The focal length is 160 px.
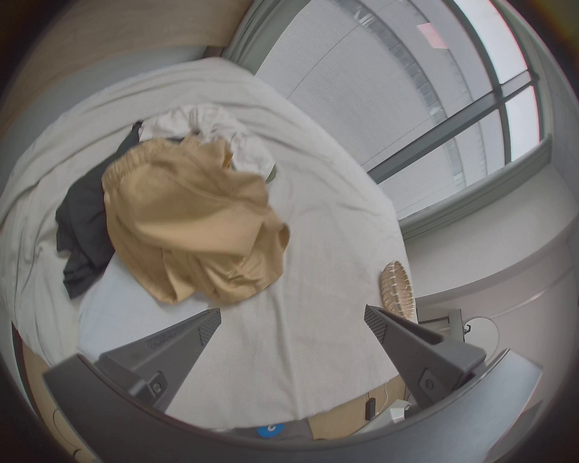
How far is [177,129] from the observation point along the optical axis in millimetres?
243

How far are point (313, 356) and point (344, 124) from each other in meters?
1.442

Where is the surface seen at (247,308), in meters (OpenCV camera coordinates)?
(-0.075, 0.138, 0.258)

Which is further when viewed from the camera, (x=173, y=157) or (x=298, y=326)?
(x=298, y=326)

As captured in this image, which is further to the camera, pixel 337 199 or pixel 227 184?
pixel 337 199

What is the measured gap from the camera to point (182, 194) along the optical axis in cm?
14.0

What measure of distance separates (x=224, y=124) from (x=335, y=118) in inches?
43.26

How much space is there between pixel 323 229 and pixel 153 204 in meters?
0.436

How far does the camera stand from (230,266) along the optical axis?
0.235 meters

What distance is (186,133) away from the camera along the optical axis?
261mm

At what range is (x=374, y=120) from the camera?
0.994 metres

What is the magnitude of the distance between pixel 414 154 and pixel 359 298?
1351 mm

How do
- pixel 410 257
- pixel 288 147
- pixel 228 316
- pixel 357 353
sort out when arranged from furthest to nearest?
pixel 410 257 → pixel 288 147 → pixel 357 353 → pixel 228 316

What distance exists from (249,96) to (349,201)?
0.682 metres

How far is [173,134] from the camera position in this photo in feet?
0.770

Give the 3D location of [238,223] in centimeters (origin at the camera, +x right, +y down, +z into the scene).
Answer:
(-7.2, -1.2, 22.0)

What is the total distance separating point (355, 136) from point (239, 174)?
1343mm

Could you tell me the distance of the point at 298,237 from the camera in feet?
1.328

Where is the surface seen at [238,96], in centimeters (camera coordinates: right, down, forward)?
(-21.2, -56.7, 50.9)

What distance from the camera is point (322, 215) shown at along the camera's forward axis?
0.511 metres

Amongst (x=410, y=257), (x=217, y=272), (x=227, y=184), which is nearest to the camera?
(x=227, y=184)

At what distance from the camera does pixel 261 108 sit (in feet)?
1.875

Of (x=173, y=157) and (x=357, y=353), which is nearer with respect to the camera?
(x=173, y=157)
